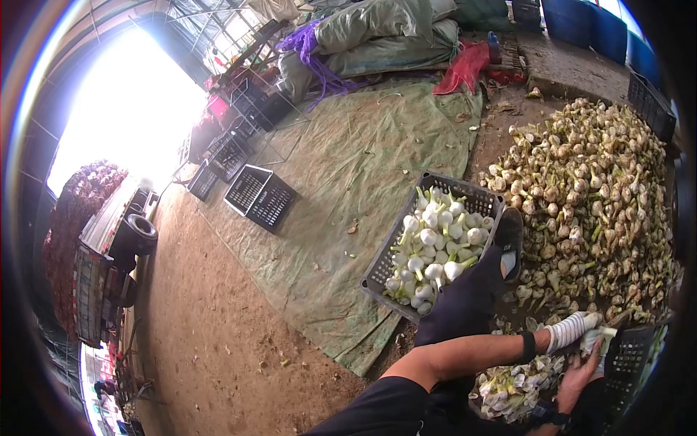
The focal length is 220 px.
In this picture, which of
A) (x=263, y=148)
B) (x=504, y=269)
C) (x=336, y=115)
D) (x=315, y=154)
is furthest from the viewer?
(x=263, y=148)

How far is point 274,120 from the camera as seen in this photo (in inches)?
86.38

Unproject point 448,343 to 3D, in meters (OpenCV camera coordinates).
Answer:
(0.158, 0.217, 0.290)

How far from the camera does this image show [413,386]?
0.724ft

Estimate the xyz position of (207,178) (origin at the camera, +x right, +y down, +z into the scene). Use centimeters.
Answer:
(-172.6, -38.4, 225.3)

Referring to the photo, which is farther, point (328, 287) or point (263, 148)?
point (263, 148)

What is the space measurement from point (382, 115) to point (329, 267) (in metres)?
1.042

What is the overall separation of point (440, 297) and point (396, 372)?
6.20 inches

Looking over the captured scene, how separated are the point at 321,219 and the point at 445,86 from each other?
119.6 cm

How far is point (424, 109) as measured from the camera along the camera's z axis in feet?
4.030

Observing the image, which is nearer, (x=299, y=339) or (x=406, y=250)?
(x=406, y=250)

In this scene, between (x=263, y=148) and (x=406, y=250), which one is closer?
(x=406, y=250)

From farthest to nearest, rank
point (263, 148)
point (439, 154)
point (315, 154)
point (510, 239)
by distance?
point (263, 148) → point (315, 154) → point (439, 154) → point (510, 239)

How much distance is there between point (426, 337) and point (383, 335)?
433mm

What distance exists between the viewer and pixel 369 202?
3.440ft

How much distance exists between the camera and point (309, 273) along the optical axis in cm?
100.7

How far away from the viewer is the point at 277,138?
77.35 inches

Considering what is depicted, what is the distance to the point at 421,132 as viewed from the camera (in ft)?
3.759

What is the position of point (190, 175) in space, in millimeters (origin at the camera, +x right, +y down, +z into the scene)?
(-2932, -642, 3260)

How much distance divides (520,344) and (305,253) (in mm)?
982

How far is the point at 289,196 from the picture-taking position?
4.277 feet

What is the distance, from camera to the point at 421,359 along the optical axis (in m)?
0.277

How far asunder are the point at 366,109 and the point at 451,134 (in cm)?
73.8
